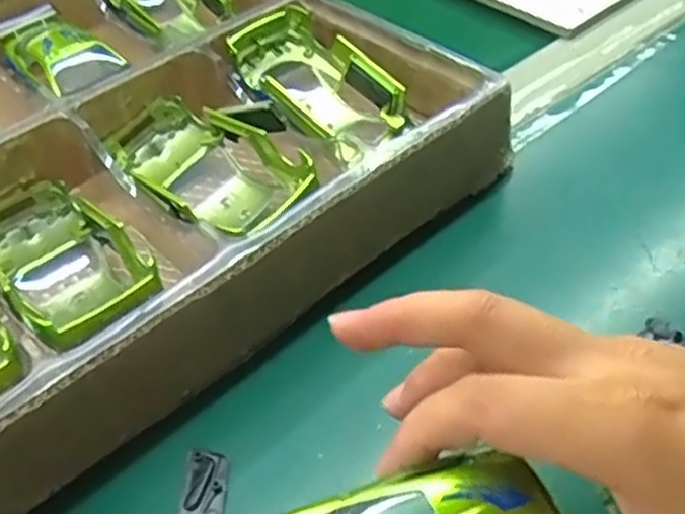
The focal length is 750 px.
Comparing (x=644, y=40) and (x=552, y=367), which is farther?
(x=644, y=40)

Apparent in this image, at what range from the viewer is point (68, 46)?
430 mm

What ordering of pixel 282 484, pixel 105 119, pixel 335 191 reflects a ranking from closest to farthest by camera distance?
pixel 282 484 < pixel 335 191 < pixel 105 119

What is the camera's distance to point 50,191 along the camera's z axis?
0.378m

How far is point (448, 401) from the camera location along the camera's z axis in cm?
19.4

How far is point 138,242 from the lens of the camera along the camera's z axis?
0.365 meters

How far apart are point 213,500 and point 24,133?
20.1 cm

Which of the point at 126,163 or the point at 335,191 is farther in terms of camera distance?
the point at 126,163

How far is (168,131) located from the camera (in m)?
0.404

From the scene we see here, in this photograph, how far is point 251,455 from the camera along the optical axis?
0.949 feet

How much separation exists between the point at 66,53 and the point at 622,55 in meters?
0.332

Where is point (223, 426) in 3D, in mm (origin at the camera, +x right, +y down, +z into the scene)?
(-47, 67, 297)

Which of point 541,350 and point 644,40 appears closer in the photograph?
point 541,350

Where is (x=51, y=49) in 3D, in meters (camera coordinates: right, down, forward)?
(-0.171, -0.122, 0.433)

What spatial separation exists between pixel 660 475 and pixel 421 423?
0.057 m

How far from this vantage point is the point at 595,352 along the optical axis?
19.6 cm

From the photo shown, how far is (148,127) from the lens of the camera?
1.325 feet

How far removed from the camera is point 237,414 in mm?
300

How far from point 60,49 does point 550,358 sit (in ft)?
1.159

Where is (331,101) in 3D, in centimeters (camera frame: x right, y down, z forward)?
(-0.6, -8.7, 42.2)

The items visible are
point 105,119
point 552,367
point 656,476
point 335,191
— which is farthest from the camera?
point 105,119

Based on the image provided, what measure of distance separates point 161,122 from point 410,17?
0.236 metres

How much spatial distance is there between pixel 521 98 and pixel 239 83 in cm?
17.4
